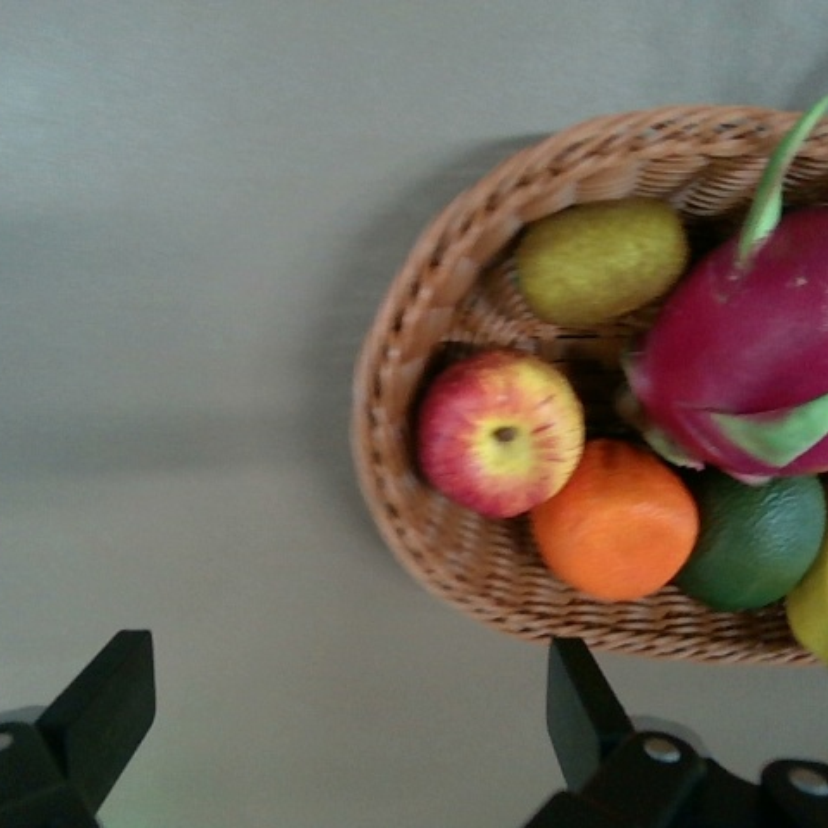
<question>If one sentence says the brown woven basket near 692,156 is not left of centre and another says the brown woven basket near 692,156 is not right of centre, which sentence is wrong, the first or the second?
(A) the first
(B) the second</question>
<answer>B</answer>
<question>Which way, left or right, should the robot turn its wrist to bring the brown woven basket near 692,156 to the middle of the picture?
(A) right
(B) left</question>
<answer>A</answer>
<question>Zoomed in at the top of this image and scrolling down, which of the apple or the yellow knobbly fruit near 597,259 comes into view first?
(A) the yellow knobbly fruit
(B) the apple</question>
<answer>A</answer>
